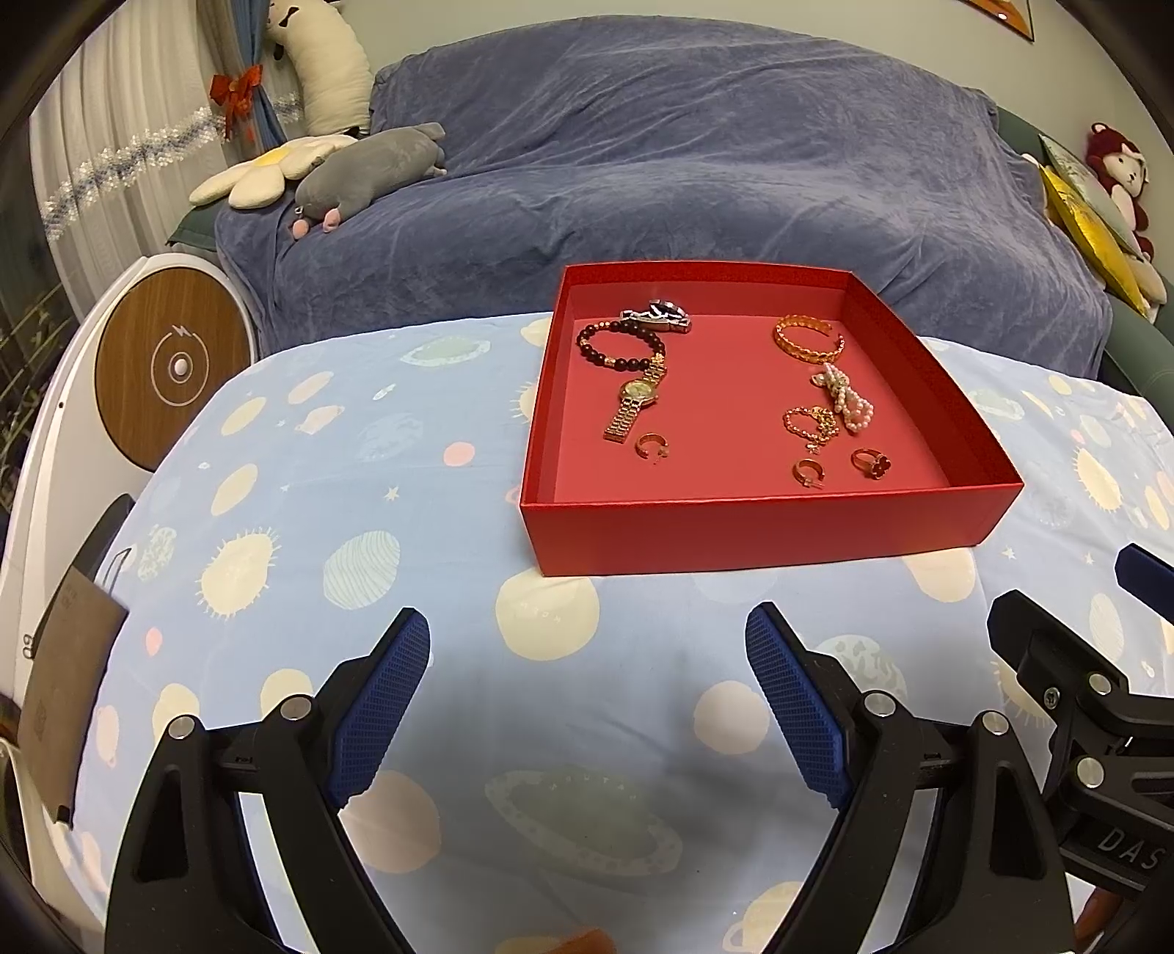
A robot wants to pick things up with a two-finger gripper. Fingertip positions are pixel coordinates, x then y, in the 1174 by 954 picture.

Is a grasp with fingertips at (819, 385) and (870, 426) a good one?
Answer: No

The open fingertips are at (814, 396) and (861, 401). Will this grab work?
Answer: Yes

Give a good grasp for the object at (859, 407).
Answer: [[812, 403], [874, 407]]

